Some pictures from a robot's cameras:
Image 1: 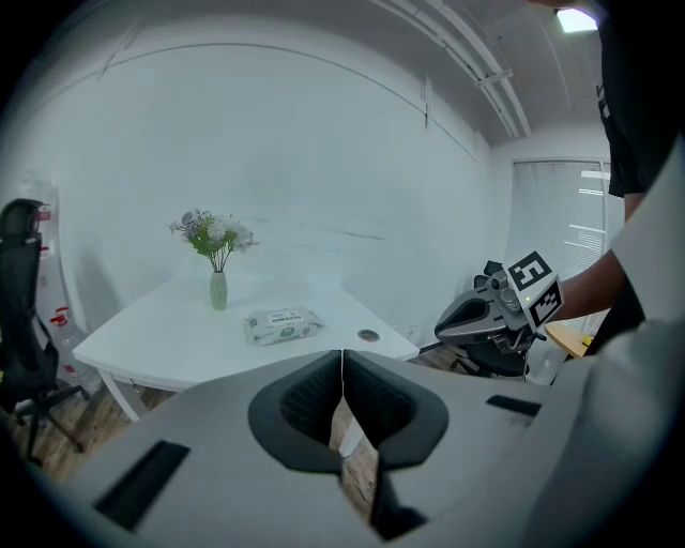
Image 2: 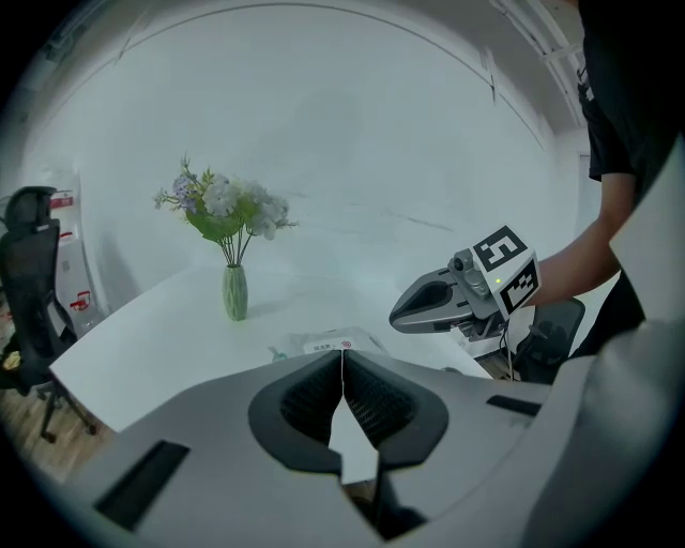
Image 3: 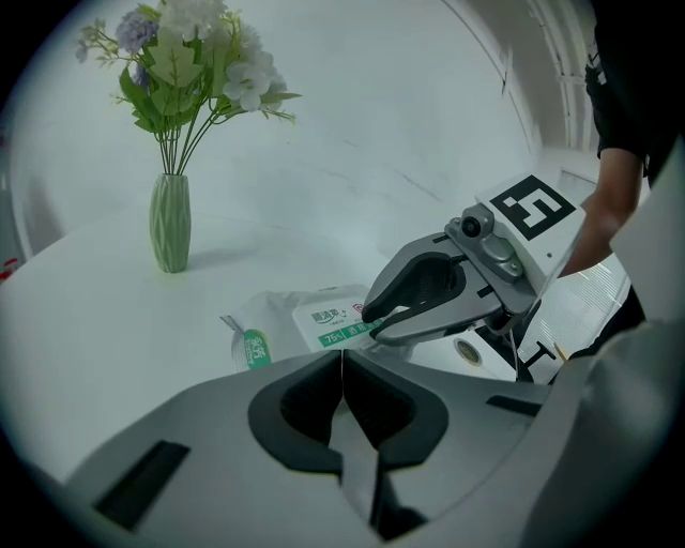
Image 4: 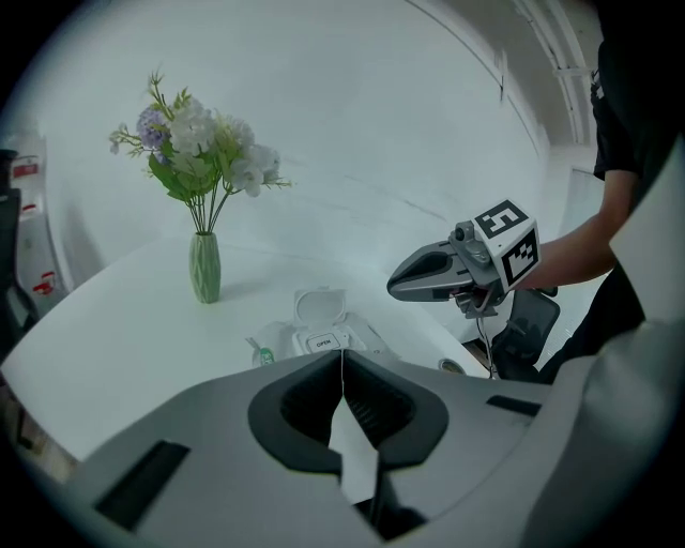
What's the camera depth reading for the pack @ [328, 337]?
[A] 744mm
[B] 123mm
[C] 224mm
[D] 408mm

C

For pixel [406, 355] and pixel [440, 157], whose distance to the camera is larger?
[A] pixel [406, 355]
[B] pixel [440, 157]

B

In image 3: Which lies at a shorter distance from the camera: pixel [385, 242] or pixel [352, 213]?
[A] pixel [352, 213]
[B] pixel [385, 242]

A

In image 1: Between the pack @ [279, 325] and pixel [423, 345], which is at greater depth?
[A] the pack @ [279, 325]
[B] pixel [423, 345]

B

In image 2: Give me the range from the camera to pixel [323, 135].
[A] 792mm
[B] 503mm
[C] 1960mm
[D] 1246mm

B

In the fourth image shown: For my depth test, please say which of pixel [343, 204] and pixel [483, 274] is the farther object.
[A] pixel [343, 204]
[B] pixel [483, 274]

A

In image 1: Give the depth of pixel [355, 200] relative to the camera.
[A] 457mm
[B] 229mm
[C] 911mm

C

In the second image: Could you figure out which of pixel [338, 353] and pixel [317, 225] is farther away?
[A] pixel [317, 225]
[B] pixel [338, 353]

A

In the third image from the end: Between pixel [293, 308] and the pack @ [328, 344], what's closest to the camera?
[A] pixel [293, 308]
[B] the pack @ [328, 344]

B

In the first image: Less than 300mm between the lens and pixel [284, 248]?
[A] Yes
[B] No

B

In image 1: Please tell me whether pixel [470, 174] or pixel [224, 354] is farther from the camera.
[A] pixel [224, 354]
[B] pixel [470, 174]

B

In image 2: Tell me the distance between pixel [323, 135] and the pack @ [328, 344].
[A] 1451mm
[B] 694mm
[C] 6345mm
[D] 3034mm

B

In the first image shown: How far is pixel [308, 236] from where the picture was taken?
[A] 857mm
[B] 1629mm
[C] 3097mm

A

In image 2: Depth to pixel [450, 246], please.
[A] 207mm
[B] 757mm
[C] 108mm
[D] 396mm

B

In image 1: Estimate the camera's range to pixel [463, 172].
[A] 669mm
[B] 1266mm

B

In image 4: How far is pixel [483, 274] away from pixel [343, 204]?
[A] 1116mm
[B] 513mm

B

